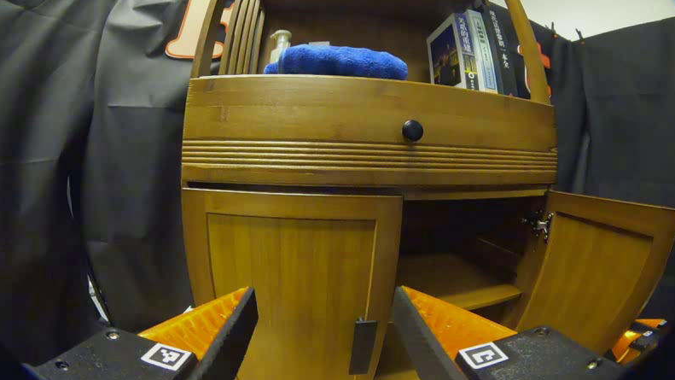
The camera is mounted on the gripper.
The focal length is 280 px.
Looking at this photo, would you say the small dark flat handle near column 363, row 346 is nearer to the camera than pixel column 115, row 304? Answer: yes
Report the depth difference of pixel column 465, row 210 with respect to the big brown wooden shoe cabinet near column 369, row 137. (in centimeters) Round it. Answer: roughly 30 cm
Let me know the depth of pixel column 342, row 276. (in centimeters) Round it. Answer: roughly 33 cm
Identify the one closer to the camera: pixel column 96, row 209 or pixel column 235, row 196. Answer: pixel column 235, row 196
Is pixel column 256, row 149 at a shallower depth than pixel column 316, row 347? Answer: yes
